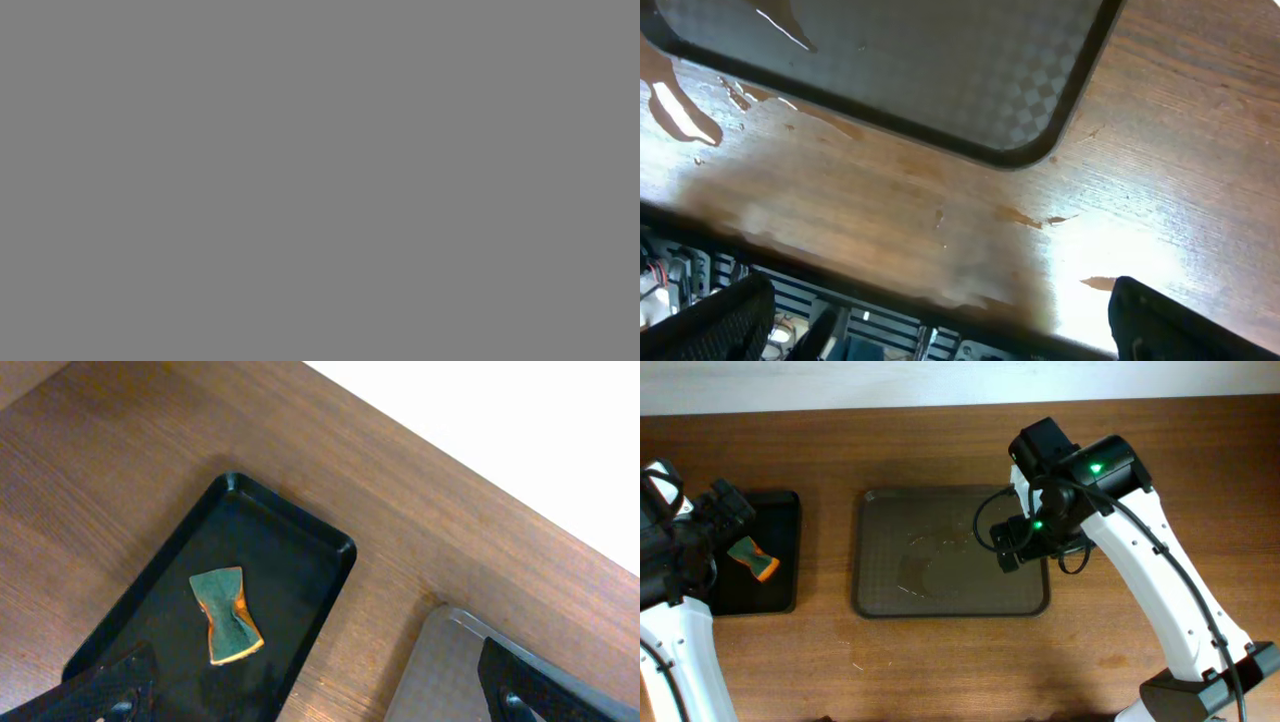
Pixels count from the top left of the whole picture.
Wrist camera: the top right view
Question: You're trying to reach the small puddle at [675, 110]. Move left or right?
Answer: left

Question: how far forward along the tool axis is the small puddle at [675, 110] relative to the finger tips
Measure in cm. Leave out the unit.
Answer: 28.8

